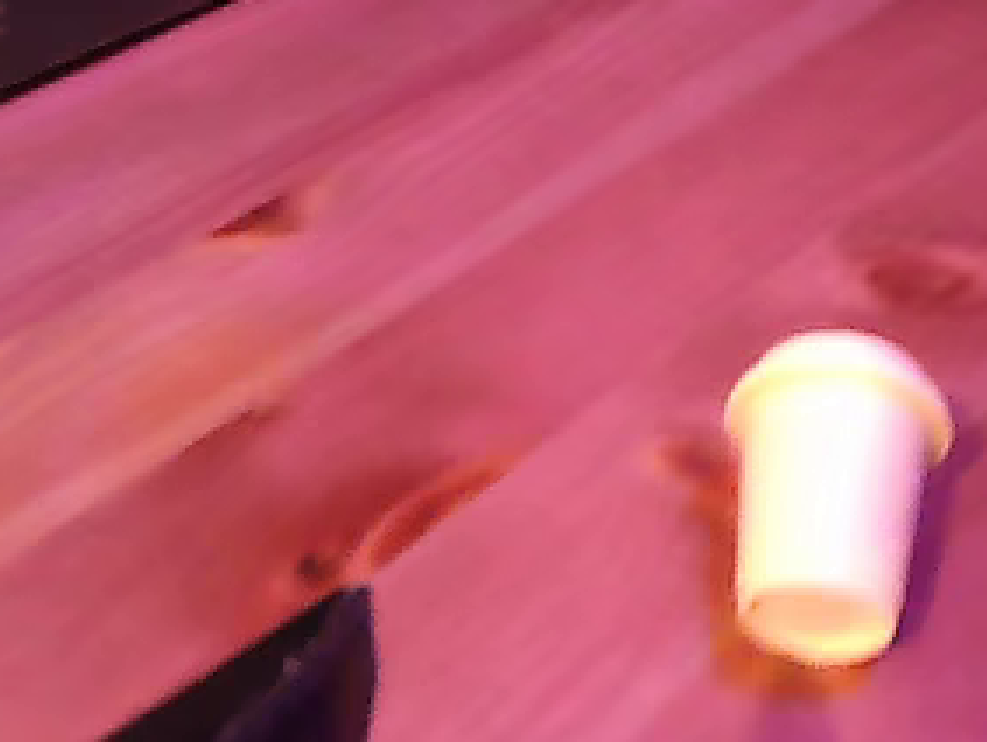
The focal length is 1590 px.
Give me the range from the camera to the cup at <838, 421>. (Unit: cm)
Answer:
Its depth is about 25.1 centimeters.
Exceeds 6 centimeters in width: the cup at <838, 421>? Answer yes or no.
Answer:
No.
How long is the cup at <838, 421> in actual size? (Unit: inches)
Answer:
It's about 2.1 inches long.
